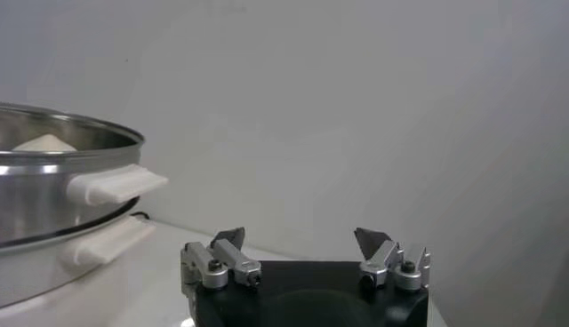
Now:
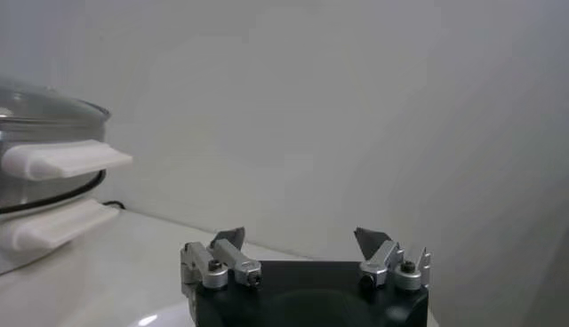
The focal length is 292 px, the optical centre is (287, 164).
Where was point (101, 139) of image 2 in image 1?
[138, 161]
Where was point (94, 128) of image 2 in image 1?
[133, 153]
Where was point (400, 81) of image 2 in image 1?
[409, 92]
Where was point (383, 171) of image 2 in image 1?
[394, 178]
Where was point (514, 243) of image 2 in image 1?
[524, 245]
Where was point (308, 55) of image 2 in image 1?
[319, 70]
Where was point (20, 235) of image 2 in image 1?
[80, 252]
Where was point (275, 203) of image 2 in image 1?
[291, 211]
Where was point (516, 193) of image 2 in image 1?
[526, 197]
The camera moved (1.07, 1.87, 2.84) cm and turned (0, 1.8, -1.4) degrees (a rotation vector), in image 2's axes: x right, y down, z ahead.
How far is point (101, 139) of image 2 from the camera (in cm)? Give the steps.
Same point in image 1: (138, 161)
Lens distortion: small
Without the rotation = (138, 161) rotated by (0, -1.8, 1.4) degrees = (126, 157)
Parallax in x = 126 − 101 = 25 px
Pixels from centre = 126 − 287 = -161 px
Depth = (focal length × move right − pixels from centre × move ahead) / parallax = (292 × 1.07 − (-161) × 2.84) / 25 = (312.44 − (-457.24)) / 25 = 769.68 / 25 = 30.8 cm
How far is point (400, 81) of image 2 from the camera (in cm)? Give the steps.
Same point in image 1: (409, 92)
Lens distortion: small
Without the rotation = (409, 92) rotated by (0, -1.8, 1.4) degrees = (400, 96)
Parallax in y = 96 − 81 = 15 px
Pixels from centre = 96 − 164 = -68 px
Depth = (focal length × move down − pixels from centre × move ahead) / parallax = (292 × 1.87 − (-68) × 2.84) / 15 = (546.04 − (-193.12)) / 15 = 739.16 / 15 = 49.3 cm
